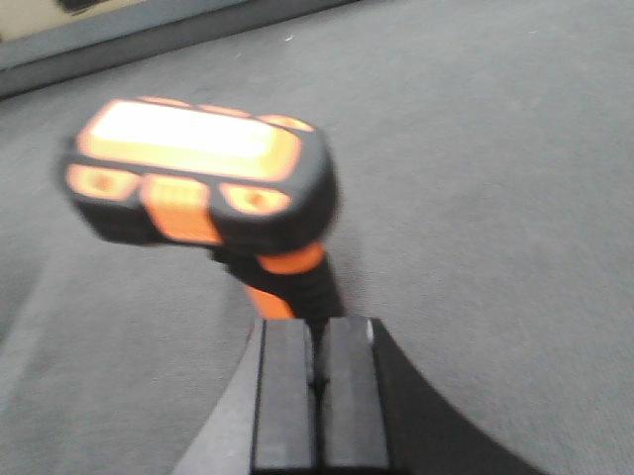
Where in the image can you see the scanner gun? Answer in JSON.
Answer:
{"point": [199, 178]}
